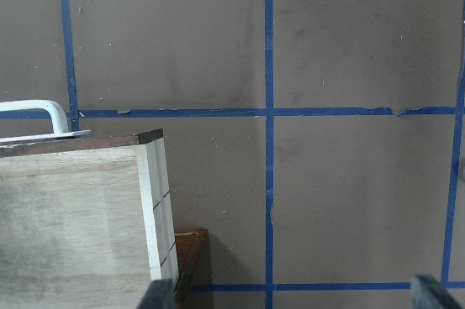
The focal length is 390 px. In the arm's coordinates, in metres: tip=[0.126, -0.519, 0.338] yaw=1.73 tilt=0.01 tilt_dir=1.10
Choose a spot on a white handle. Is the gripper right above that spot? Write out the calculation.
White handle: at (58, 115)
Where the gripper would land: (269, 161)
Gap right in the image ≈ -0.183 m
Gap up in the image ≈ 0.069 m
Image right, in the arm's axes = (cos(yaw), sin(yaw)) = (cos(1.73), sin(1.73)) = (-0.159, 0.987)
Image up, in the arm's axes = (-sin(yaw), cos(yaw)) = (-0.987, -0.159)
Move = gap right × image right + gap up × image up = -0.183 × (-0.159, 0.987) + 0.069 × (-0.987, -0.159) = (-0.039, -0.192) m
Target = tip + move = (0.126, -0.519) + (-0.039, -0.192) = (0.087, -0.711) m
Distance to move = √((-0.039)² + (-0.192)²) = 0.196 m
Lined up (within 0.02 m)? 0.196 ≥ 0.02, so no
